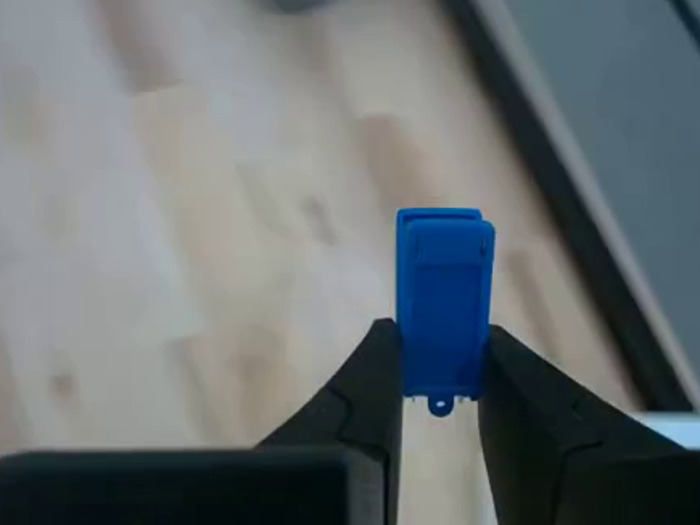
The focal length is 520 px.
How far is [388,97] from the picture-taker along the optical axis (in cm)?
35.1

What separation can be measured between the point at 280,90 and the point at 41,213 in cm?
15.5

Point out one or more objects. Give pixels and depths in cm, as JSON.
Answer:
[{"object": "small blue stapler", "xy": [443, 285], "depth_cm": 9.3}]

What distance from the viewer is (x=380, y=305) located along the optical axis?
1.028 ft

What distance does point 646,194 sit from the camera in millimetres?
1413

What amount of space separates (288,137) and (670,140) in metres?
1.531

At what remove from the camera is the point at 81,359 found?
11.10 inches

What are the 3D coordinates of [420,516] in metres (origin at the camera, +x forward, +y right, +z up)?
(0.286, 0.039, -0.139)

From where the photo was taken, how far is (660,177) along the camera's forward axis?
4.701ft

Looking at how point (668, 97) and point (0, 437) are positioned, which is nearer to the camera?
point (0, 437)

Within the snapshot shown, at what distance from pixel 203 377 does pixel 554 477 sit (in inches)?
9.93

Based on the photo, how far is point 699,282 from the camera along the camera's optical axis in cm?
136.3

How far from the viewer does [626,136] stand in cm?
145.5

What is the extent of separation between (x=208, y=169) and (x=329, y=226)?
0.079 metres

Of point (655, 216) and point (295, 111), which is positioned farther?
point (655, 216)

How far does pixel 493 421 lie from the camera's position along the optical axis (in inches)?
3.31

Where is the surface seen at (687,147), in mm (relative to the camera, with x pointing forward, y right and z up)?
(1476, 1005, 342)

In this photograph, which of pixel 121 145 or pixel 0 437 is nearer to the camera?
pixel 0 437
